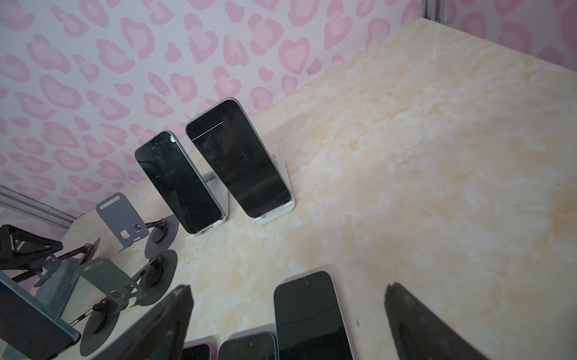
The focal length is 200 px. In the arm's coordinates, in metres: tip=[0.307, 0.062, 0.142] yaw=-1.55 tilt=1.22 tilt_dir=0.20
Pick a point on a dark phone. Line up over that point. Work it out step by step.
Dark phone: at (311, 334)
Where the gripper would land: (353, 331)
Gap right in the picture ≈ -0.037 m
Gap up in the picture ≈ -0.001 m
Picture right, in the arm's axes = (cos(yaw), sin(yaw)) = (cos(-1.55), sin(-1.55)) = (0.021, -1.000)
Picture up, in the arm's axes = (-sin(yaw), cos(yaw)) = (1.000, 0.021)
Move = gap right × picture right + gap up × picture up = -0.037 × (0.021, -1.000) + (-0.001) × (1.000, 0.021) = (-0.002, 0.037) m
Target = tip + move = (0.307, 0.062) + (-0.002, 0.037) = (0.305, 0.099) m
Length of the move = √((-0.002)² + 0.037²) = 0.037 m
Already lined up (within 0.02 m)? 0.037 ≥ 0.02, so no
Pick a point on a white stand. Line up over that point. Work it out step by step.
White stand: at (285, 208)
Where the gripper would land: (353, 331)
Gap right in the picture ≈ -0.063 m
Gap up in the picture ≈ 0.136 m
Picture right, in the arm's axes = (cos(yaw), sin(yaw)) = (cos(-1.55), sin(-1.55)) = (0.021, -1.000)
Picture up, in the arm's axes = (-sin(yaw), cos(yaw)) = (1.000, 0.021)
Move = gap right × picture right + gap up × picture up = -0.063 × (0.021, -1.000) + 0.136 × (1.000, 0.021) = (0.135, 0.066) m
Target = tip + move = (0.307, 0.062) + (0.135, 0.066) = (0.442, 0.128) m
Length of the move = √(0.135² + 0.066²) = 0.150 m
Already lined up (within 0.02 m)? 0.150 ≥ 0.02, so no
